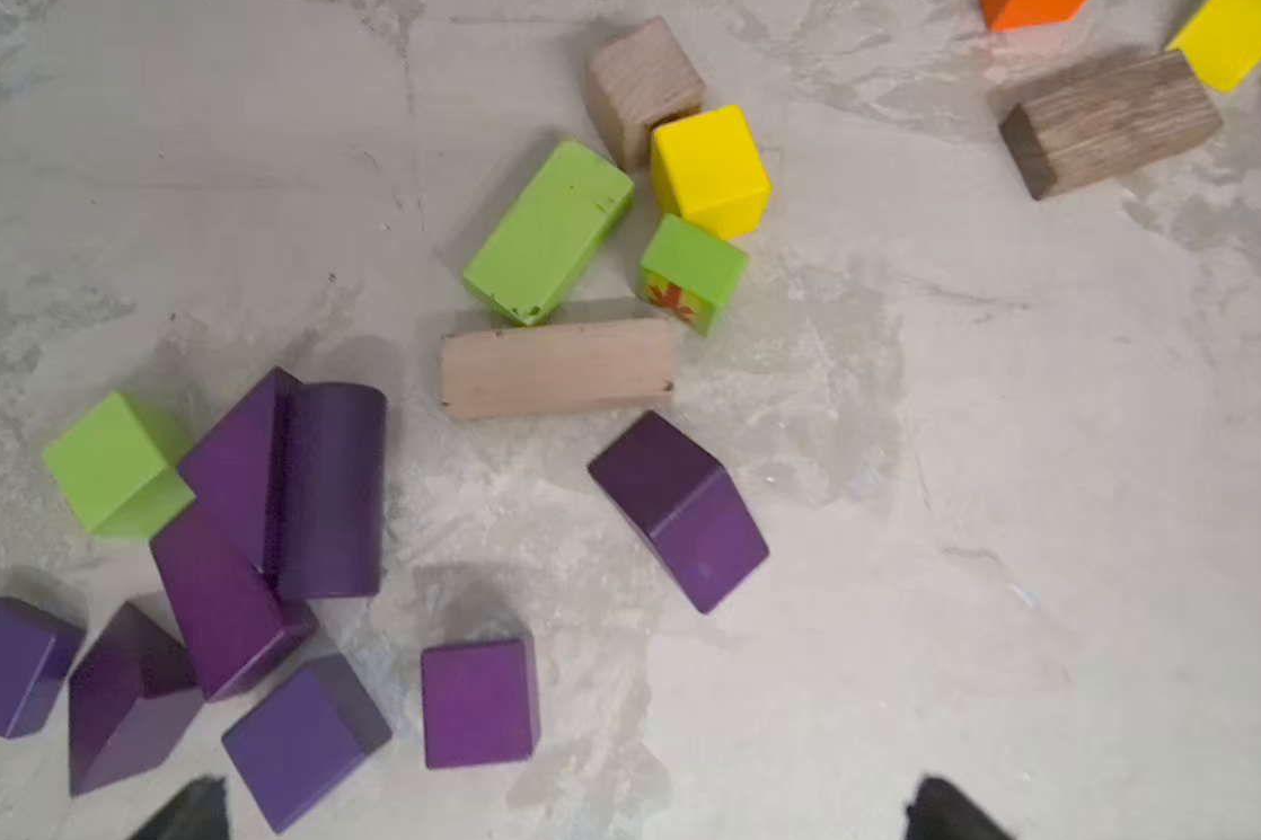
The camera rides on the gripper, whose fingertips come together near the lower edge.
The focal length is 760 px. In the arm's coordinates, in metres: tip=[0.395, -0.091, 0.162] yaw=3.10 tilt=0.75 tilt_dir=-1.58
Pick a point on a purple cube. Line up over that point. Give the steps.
Purple cube: at (475, 705)
Going straight down, the gripper lands at: (590, 697)
Offset right in the picture ≈ -0.030 m
Offset up in the picture ≈ 0.002 m
Picture right, in the arm's axes = (cos(yaw), sin(yaw)) = (cos(3.10), sin(3.10)) = (-0.999, 0.042)
Picture up, in the arm's axes = (-sin(yaw), cos(yaw)) = (-0.042, -0.999)
Move = offset right × picture right + offset up × picture up = -0.030 × (-0.999, 0.042) + 0.002 × (-0.042, -0.999) = (0.030, -0.003) m
Target = tip + move = (0.395, -0.091) + (0.030, -0.003) = (0.425, -0.094) m
Length of the move = √(0.030² + (-0.003)²) = 0.030 m
Lined up before the move (within 0.02 m)? 0.030 ≥ 0.02, so no
